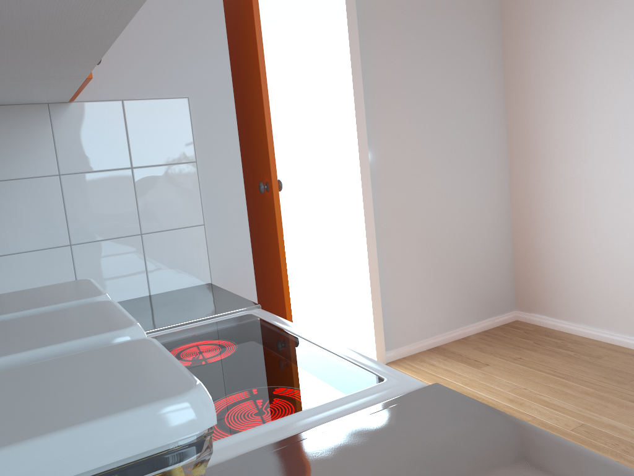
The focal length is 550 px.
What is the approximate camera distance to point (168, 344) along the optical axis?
1.11 metres

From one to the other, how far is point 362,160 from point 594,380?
158 centimetres

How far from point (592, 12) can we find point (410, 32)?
3.12 feet

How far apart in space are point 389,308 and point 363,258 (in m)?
8.92

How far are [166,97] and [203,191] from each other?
11.3 inches

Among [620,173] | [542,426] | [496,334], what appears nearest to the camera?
[542,426]

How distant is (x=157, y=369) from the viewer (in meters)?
0.22

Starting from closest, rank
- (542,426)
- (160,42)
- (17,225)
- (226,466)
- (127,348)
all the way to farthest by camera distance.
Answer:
(127,348) → (226,466) → (17,225) → (160,42) → (542,426)

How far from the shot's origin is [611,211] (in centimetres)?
300

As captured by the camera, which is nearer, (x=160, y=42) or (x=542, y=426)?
(x=160, y=42)

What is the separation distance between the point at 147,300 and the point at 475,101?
102 inches

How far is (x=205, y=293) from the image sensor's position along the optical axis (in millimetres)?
1519

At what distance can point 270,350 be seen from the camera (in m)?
1.01

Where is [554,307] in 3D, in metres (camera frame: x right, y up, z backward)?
(1.58, -0.47, -3.41)

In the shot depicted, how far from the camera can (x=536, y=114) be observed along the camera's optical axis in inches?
130

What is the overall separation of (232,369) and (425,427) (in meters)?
0.37

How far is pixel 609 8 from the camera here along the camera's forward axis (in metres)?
2.84

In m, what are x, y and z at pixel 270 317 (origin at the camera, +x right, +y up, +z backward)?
(-0.07, -0.19, -1.23)

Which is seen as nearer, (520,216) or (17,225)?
(17,225)

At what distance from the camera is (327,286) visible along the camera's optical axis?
9.80 meters

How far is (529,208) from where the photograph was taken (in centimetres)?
346

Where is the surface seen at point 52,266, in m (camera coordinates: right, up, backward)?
(-0.65, -0.09, -1.44)

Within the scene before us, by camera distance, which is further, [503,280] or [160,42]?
[503,280]
